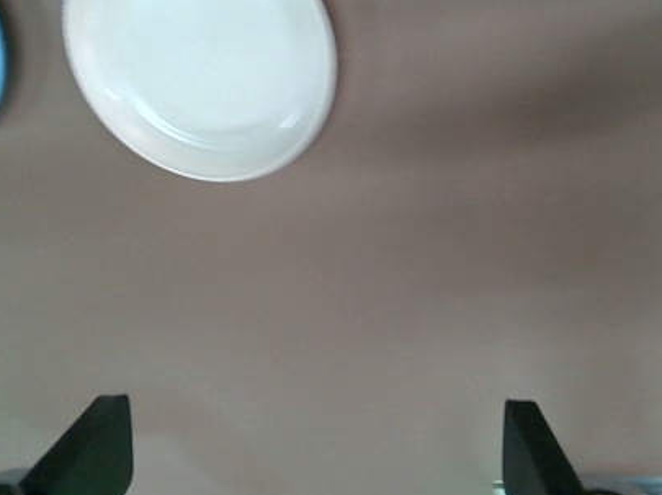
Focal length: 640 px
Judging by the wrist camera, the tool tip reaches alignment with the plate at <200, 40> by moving up.
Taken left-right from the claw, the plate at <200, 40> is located eleven centimetres to the left.
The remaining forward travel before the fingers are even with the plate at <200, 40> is thirty-two centimetres.
